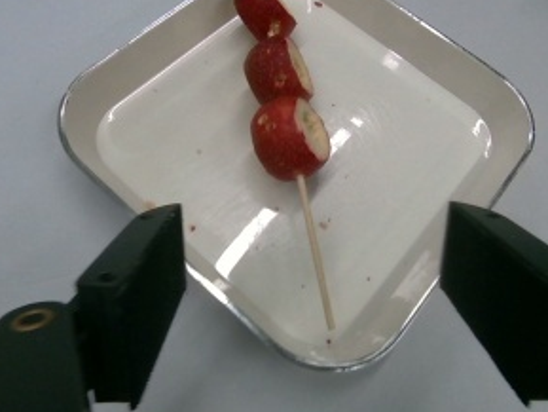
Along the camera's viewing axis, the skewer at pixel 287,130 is 0.146 m out.
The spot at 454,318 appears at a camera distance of 0.154 m.
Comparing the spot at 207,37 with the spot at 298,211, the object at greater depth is the spot at 207,37.
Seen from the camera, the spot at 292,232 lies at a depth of 0.158 m.
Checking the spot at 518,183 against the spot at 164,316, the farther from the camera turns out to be the spot at 518,183.
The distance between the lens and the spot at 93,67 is 0.159 m.
